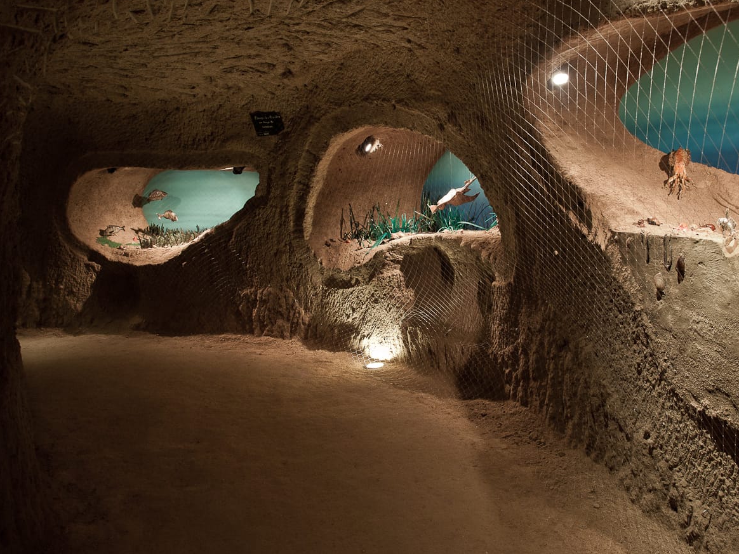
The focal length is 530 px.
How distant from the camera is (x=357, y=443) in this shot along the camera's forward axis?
3.12 m

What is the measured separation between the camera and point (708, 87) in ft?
7.18

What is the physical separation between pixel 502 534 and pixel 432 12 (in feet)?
9.63

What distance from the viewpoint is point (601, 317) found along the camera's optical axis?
270 cm

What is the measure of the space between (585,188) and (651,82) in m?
0.64

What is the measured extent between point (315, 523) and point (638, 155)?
2.69 meters

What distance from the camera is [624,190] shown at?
8.96 feet

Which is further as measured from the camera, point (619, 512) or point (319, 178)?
point (319, 178)

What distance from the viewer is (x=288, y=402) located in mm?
3603

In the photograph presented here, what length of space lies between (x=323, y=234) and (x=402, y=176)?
1162 millimetres

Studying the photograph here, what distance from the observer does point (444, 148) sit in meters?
5.62

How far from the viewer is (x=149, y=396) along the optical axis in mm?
3337

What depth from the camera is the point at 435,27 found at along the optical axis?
333 cm

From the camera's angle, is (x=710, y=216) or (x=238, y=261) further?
(x=238, y=261)

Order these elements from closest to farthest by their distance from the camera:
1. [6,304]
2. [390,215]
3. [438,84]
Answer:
1. [6,304]
2. [438,84]
3. [390,215]

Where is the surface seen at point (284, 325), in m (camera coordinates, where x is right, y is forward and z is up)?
(-0.83, 5.44, -0.48)

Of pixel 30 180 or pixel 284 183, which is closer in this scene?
pixel 284 183

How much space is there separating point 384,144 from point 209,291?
2.40 m

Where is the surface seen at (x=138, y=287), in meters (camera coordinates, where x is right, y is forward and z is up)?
(-2.58, 6.32, -0.12)

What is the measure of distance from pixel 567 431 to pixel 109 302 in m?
5.32

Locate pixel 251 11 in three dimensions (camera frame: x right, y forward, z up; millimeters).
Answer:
(-763, 3609, 1749)

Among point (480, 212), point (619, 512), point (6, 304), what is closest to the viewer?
point (6, 304)

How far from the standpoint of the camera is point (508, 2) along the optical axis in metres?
2.85
